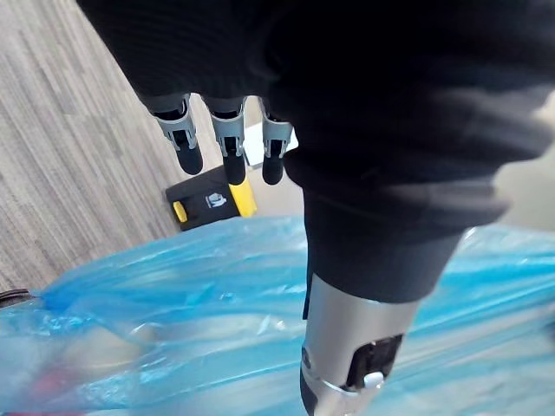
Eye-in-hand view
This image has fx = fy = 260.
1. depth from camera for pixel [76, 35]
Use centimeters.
approximately 111.1 cm
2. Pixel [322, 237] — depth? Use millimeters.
approximately 65 mm
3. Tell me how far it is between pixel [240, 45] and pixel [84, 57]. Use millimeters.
approximately 1520 mm
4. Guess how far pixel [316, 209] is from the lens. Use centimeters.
approximately 6.4 cm
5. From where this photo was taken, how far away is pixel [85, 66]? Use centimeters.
approximately 112.1 cm
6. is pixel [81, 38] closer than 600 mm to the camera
no
